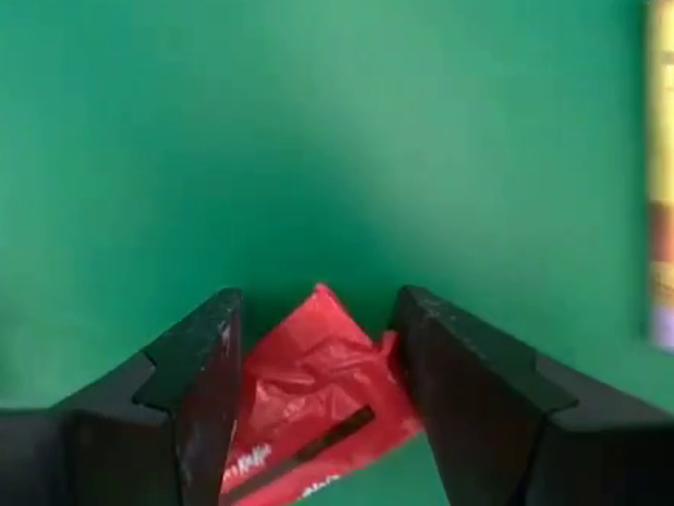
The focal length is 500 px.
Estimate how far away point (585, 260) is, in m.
0.106
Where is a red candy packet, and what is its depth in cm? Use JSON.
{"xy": [326, 411], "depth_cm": 10.0}
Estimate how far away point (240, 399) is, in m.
0.102
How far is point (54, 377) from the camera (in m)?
0.113
